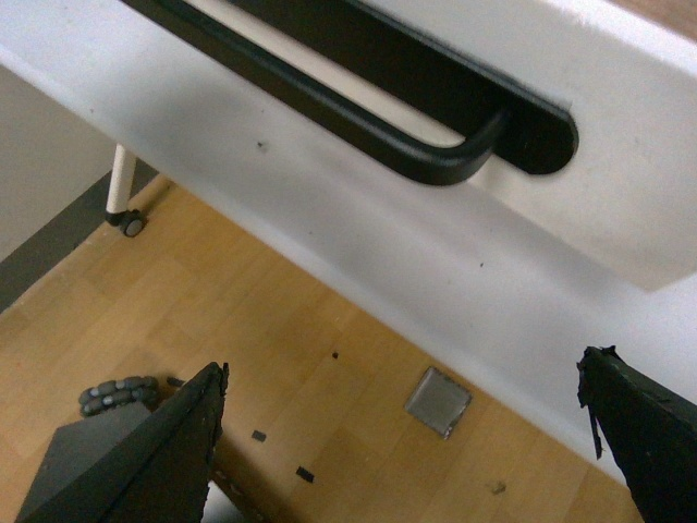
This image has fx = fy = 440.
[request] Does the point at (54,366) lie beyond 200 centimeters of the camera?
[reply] No
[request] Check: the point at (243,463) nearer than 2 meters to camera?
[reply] Yes
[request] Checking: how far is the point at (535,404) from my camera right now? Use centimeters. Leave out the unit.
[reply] 26.0
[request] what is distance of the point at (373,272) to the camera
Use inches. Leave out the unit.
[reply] 11.5
